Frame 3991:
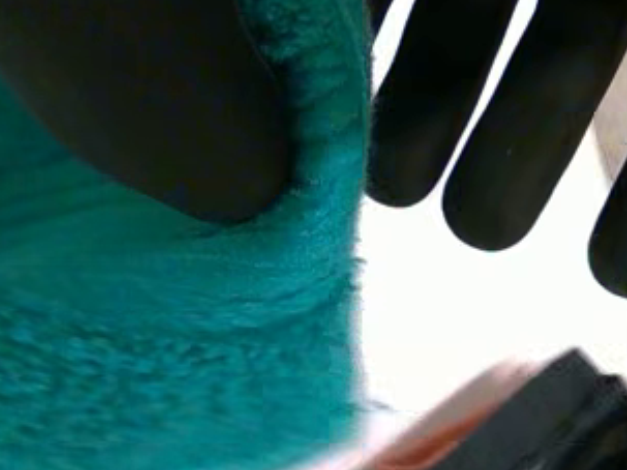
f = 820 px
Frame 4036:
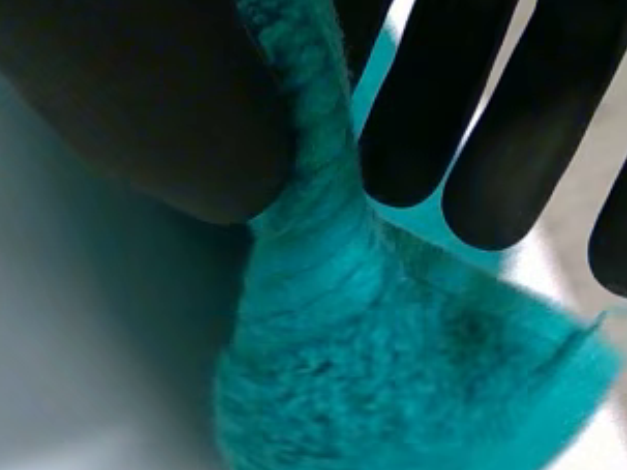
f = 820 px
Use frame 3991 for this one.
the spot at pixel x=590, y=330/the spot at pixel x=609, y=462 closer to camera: The spot at pixel x=609, y=462.
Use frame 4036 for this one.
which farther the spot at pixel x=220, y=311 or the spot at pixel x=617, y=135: The spot at pixel x=617, y=135.
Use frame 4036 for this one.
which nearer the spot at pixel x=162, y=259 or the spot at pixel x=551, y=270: The spot at pixel x=162, y=259.
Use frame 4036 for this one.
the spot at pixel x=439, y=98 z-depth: 5.3 inches.
